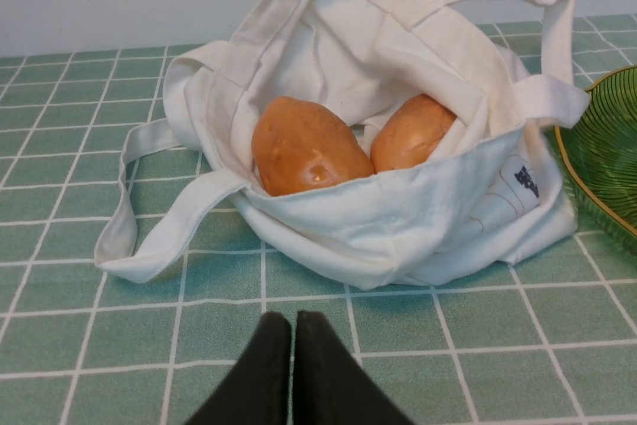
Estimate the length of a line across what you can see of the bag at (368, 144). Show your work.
Physical size ≈ 28.5 cm
Edges: (127, 144), (547, 144)
Size in pixels = 547 − 127 = 420 px
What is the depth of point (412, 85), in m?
0.337
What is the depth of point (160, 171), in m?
0.385
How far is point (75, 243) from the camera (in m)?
0.333
